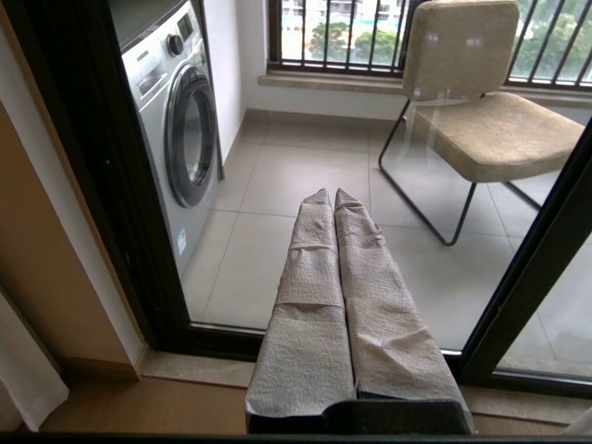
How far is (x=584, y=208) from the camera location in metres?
0.788

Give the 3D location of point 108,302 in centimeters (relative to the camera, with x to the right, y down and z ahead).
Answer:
(-47.7, 20.9, 102.8)

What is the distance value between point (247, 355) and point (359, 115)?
1.612 meters

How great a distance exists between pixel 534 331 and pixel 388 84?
57.99 inches

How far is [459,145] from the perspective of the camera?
60.46 inches

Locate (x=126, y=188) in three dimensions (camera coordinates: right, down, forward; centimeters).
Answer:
(-38.6, -7.4, 92.6)

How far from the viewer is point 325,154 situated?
85.75 inches

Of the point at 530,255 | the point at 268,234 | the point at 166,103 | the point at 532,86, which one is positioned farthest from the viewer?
the point at 532,86

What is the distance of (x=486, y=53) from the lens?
180.0 cm

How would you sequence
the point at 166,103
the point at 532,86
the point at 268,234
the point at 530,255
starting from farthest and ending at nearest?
the point at 532,86 → the point at 268,234 → the point at 166,103 → the point at 530,255

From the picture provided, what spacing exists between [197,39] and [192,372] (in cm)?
112.5

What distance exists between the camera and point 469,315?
1.479 meters

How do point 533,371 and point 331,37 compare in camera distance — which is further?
point 331,37

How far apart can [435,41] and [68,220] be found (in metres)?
1.539

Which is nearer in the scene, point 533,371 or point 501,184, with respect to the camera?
point 533,371

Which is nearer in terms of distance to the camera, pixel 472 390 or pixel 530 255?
pixel 530 255

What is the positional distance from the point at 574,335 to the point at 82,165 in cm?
163.6

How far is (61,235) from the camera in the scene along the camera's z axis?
0.841 metres

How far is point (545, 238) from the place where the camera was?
0.847 meters

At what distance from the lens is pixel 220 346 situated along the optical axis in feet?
4.220

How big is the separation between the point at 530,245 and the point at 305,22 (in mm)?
1807

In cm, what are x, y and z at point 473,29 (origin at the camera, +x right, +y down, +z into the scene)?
(75.1, -80.9, 171.2)

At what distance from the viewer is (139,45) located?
106.2 centimetres
